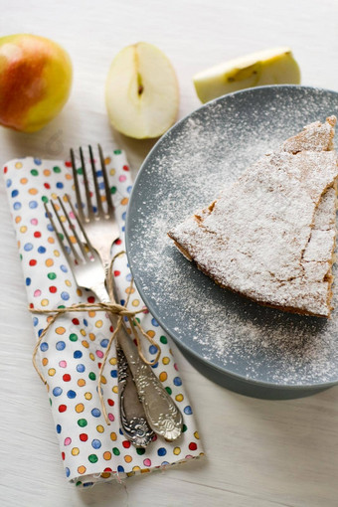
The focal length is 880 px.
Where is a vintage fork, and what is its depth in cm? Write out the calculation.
Location: (102, 245)
Edges: (81, 149), (168, 439)
Size in the image = √((168 - 81)² + (439 - 149)²) = 303 px
True size ≈ 19.1 cm
Distance = focal length × true size / size in the image = 880 × 19.1 / 303 = 55.5 cm
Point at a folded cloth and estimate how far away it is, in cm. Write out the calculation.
Location: (87, 332)
Edges: (40, 159), (126, 475)
Size in the image = √((126 - 40)² + (475 - 159)²) = 327 px
True size ≈ 21.0 cm
Distance = focal length × true size / size in the image = 880 × 21.0 / 327 = 56.5 cm
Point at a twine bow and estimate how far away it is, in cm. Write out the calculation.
Location: (108, 309)
Edges: (35, 345), (146, 311)
Size in the image = √((146 - 35)² + (345 - 311)²) = 116 px
True size ≈ 7.4 cm
Distance = focal length × true size / size in the image = 880 × 7.4 / 116 = 56.1 cm
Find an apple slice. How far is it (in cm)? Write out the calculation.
Location: (248, 74)
Edges: (195, 85), (295, 62)
Size in the image = √((295 - 195)² + (85 - 62)²) = 103 px
True size ≈ 7.1 cm
Distance = focal length × true size / size in the image = 880 × 7.1 / 103 = 60.7 cm
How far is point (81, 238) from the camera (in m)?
0.589
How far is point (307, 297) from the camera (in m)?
0.511
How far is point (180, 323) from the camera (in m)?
0.523
